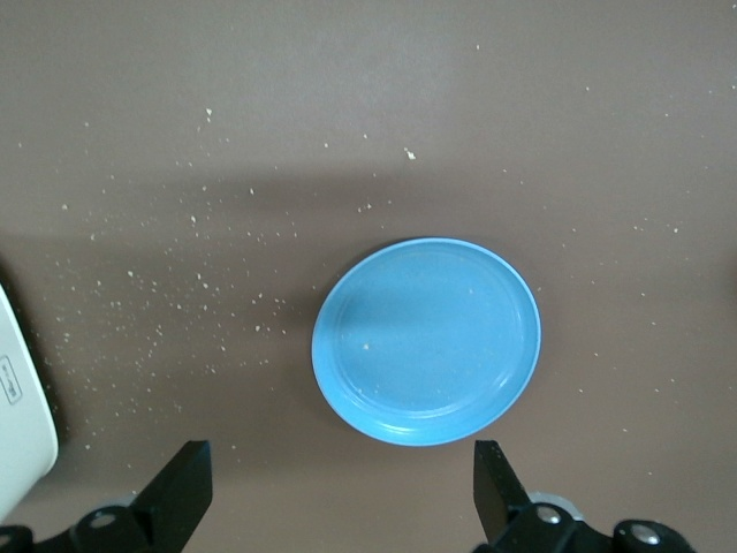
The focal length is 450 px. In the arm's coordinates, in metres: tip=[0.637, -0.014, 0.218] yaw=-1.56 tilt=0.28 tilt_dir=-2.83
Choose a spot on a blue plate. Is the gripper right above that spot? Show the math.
Blue plate: at (426, 341)
Spot straight below the gripper: (336, 262)
Error right in the picture ≈ 0.077 m
Error up in the picture ≈ -0.076 m
Picture right, in the arm's axes = (cos(yaw), sin(yaw)) = (cos(-1.56), sin(-1.56)) = (0.011, -1.000)
Picture up, in the arm's axes = (-sin(yaw), cos(yaw)) = (1.000, 0.011)
Move = error right * picture right + error up * picture up = 0.077 * (0.011, -1.000) + (-0.076) * (1.000, 0.011) = (-0.075, -0.078) m
New position = tip + move = (0.637, -0.014) + (-0.075, -0.078) = (0.562, -0.092) m
Distance to move = sqrt((-0.075)^2 + (-0.078)^2) = 0.108 m
Lined up (within 0.02 m)? 0.108 >= 0.02, so no
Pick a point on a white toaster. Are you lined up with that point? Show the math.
White toaster: at (17, 403)
Spot straight below the gripper: (336, 262)
Error right in the picture ≈ -0.249 m
Error up in the picture ≈ -0.086 m
Picture right, in the arm's axes = (cos(yaw), sin(yaw)) = (cos(-1.56), sin(-1.56)) = (0.011, -1.000)
Picture up, in the arm's axes = (-sin(yaw), cos(yaw)) = (1.000, 0.011)
Move = error right * picture right + error up * picture up = -0.249 * (0.011, -1.000) + (-0.086) * (1.000, 0.011) = (-0.089, 0.248) m
New position = tip + move = (0.637, -0.014) + (-0.089, 0.248) = (0.548, 0.234) m
Distance to move = sqrt((-0.089)^2 + 0.248^2) = 0.263 m
Lined up (within 0.02 m)? 0.263 >= 0.02, so no
